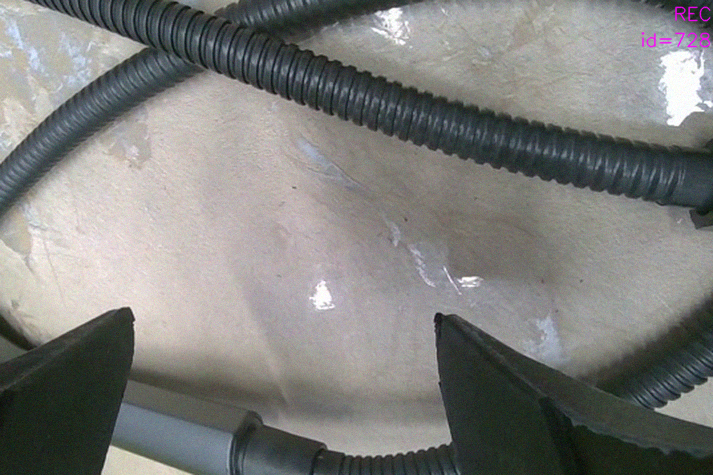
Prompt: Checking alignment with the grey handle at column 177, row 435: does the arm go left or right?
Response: Left

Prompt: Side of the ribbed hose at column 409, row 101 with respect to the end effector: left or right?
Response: Right

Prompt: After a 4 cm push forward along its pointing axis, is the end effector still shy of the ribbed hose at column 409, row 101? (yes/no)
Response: No

